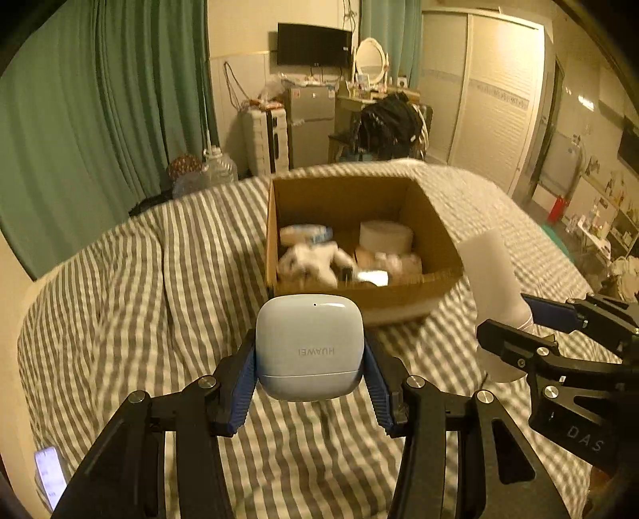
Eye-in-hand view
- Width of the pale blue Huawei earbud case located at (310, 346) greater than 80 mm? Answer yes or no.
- No.
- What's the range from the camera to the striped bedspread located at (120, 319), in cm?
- About 21.8 cm.
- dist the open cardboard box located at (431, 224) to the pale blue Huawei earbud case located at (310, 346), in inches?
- About 11.0 in.
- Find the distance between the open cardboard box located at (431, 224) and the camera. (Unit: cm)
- About 29.8 cm.
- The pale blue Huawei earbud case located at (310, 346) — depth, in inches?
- About 3.7 in.
